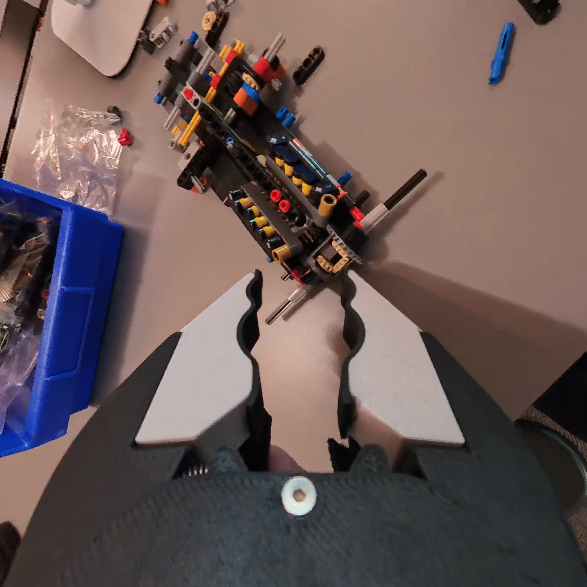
<question>Estimate the camera's range to the point at (45,440).</question>
<answer>239 millimeters</answer>
<question>Report the depth value at the grey table near (472,150).</question>
<answer>138 millimeters</answer>
<question>Depth estimate for the half-built lego model near (256,171), please.</question>
<answer>150 millimeters</answer>
<question>Say how far the blue pin near (500,54) is from the grey table near (472,150).</question>
<answer>40 millimeters</answer>
